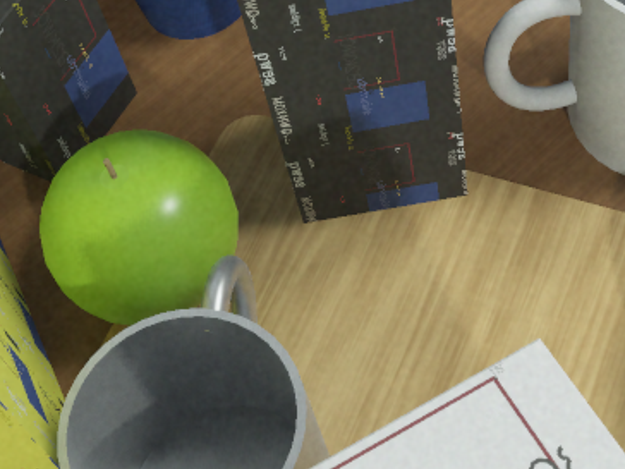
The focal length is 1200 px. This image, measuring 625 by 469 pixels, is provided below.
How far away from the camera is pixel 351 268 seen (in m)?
0.496

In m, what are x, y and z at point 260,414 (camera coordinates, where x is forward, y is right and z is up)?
(0.464, -0.020, -0.069)

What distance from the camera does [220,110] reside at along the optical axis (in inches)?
21.72

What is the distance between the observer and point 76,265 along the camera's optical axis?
449 mm

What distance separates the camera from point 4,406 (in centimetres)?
35.4

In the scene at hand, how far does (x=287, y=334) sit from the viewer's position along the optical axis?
1.591ft

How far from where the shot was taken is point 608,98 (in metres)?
0.467

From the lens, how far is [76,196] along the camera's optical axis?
449 mm

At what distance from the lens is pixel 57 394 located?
18.57 inches

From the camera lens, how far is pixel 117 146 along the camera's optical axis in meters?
0.459

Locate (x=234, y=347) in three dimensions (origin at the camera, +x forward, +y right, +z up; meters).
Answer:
(0.421, -0.027, -0.039)

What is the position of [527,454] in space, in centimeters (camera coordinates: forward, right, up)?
(27.6, 4.9, -5.0)
